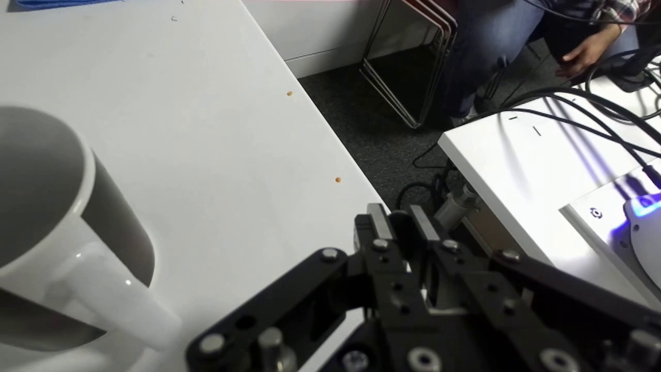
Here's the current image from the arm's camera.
1. How far off is the spot at pixel (281, 327) from whoever took this picture? (Unit: inches) Tell me briefly.
Close to 3.5 inches.
2. Which of the spot at pixel (34, 277) and the spot at pixel (516, 216) is at the front, depth-wise? Tell me briefly.
The spot at pixel (34, 277) is the nearer one.
3. I'd like to know the distance between the spot at pixel (34, 277) and the spot at pixel (311, 267). (Unit: inches) Tell me briefly.
Looks like 4.1 inches.
4. What is the true 3D distance from the spot at pixel (516, 216) to the spot at pixel (53, 314)? (Unit: inches) Tell me briefly.
I get 19.4 inches.
5. hey which is further back, the spot at pixel (226, 305) or the spot at pixel (483, 303)
Tell me briefly.
The spot at pixel (226, 305) sits farther back.
